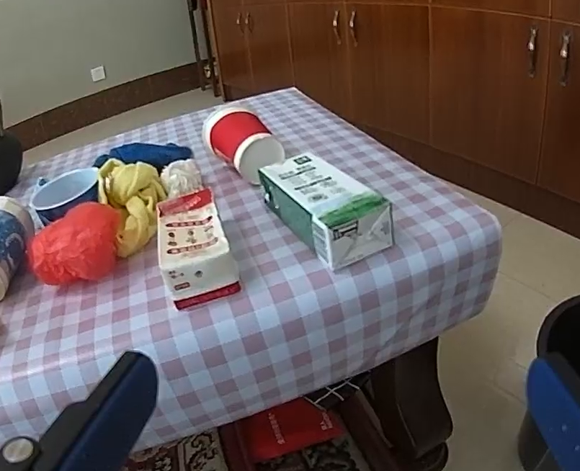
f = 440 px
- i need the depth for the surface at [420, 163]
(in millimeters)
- Around 1400 mm.
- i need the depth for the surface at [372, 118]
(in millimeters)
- Around 1504 mm.
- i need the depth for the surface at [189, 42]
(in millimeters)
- Around 2706 mm.
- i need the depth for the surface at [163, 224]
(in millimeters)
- Around 340 mm.
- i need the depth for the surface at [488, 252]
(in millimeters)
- Around 335 mm.
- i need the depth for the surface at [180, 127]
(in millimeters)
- Around 665 mm.
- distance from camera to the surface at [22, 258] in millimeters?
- Roughly 374 mm from the viewpoint.
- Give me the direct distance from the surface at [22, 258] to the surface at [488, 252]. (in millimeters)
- roughly 427 mm
